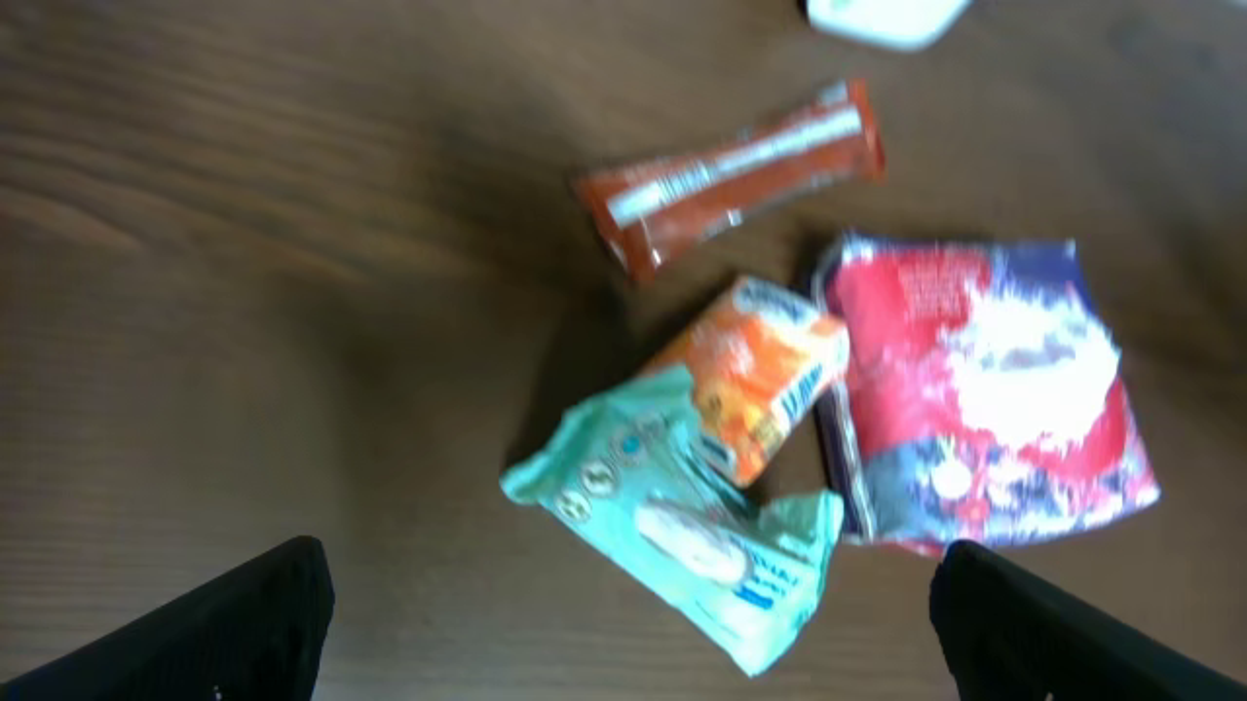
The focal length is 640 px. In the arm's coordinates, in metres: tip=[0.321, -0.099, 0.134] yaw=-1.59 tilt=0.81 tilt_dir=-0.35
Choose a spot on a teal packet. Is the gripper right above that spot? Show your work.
Teal packet: at (729, 555)
Where the gripper would land: (491, 557)
Gap right in the image ≈ 0.071 m
Gap up in the image ≈ 0.001 m
Image right, in the arm's axes = (cos(yaw), sin(yaw)) = (cos(-1.59), sin(-1.59)) = (-0.019, -1.000)
Image up, in the arm's axes = (-sin(yaw), cos(yaw)) = (1.000, -0.019)
Move = gap right * image right + gap up * image up = 0.071 * (-0.019, -1.000) + 0.001 * (1.000, -0.019) = (0.000, -0.071) m
Target = tip + move = (0.321, -0.099) + (0.000, -0.071) = (0.321, -0.170) m
Distance to move = sqrt(0.000^2 + (-0.071)^2) = 0.071 m
Lined up (within 0.02 m)? 0.071 >= 0.02, so no
